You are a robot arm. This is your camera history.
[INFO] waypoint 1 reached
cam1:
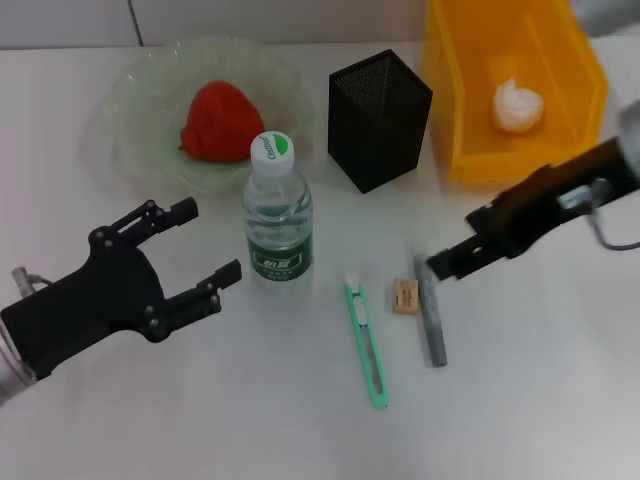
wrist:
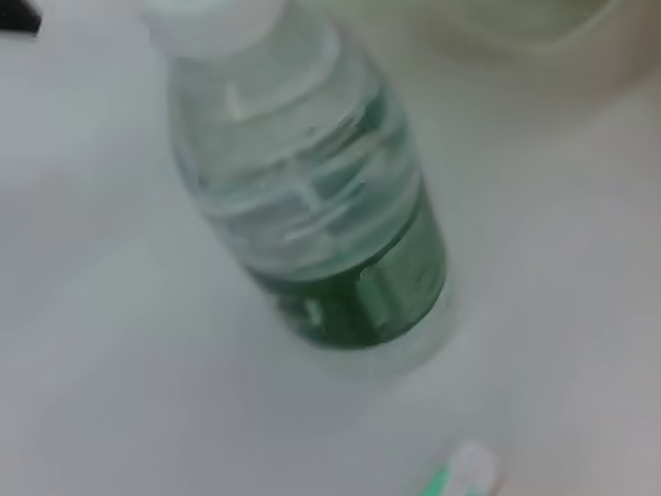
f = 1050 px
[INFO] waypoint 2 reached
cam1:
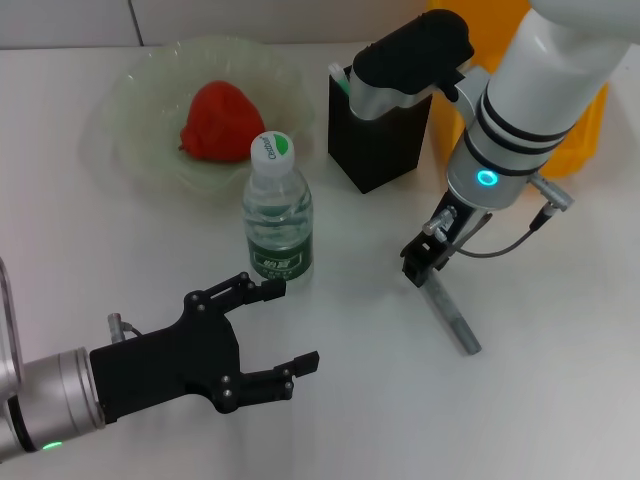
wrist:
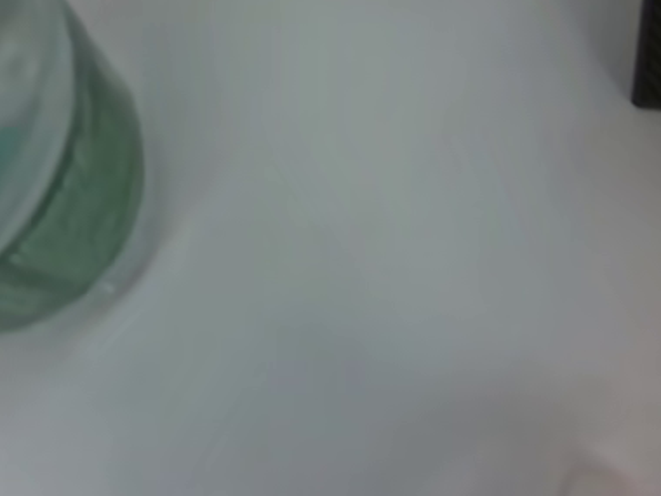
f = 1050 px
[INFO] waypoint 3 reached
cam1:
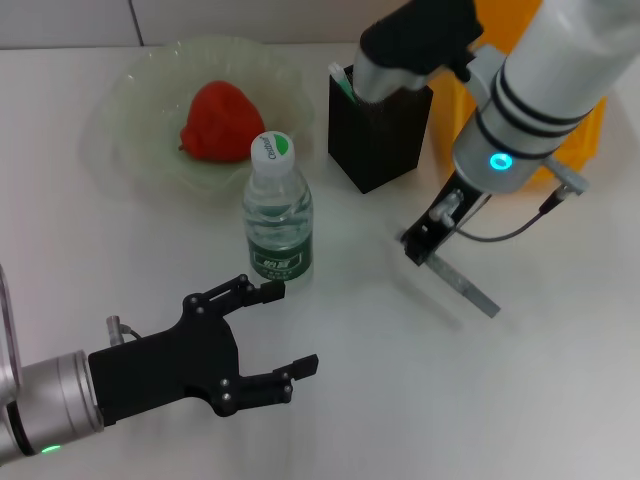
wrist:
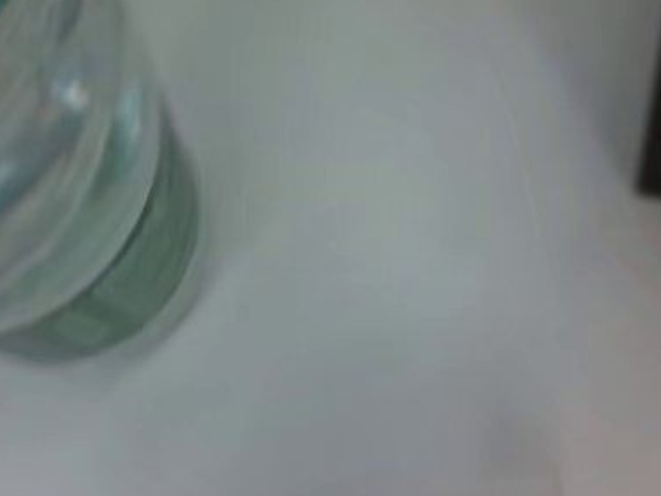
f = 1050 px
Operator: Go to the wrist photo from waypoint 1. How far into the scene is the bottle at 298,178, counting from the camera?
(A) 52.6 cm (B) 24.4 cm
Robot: (B)
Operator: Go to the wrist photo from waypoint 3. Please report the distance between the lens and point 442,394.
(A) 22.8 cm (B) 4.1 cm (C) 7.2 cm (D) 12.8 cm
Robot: (A)
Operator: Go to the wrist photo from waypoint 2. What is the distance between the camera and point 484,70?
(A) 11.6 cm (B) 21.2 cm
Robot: (B)
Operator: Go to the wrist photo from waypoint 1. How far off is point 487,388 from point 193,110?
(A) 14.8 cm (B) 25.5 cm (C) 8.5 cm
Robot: (A)
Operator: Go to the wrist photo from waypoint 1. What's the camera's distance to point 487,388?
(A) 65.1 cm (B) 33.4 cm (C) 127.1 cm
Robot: (B)
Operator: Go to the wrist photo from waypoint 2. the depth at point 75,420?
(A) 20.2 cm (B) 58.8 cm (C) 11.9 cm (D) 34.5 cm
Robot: (A)
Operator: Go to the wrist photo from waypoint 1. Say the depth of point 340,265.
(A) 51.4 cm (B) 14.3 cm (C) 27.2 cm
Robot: (C)
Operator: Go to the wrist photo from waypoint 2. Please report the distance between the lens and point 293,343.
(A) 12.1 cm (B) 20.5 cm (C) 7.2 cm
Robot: (B)
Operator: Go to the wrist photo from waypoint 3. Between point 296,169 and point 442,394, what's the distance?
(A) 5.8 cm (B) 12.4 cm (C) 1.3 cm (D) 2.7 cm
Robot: (A)
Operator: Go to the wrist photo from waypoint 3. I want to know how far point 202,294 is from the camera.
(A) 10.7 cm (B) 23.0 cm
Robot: (B)
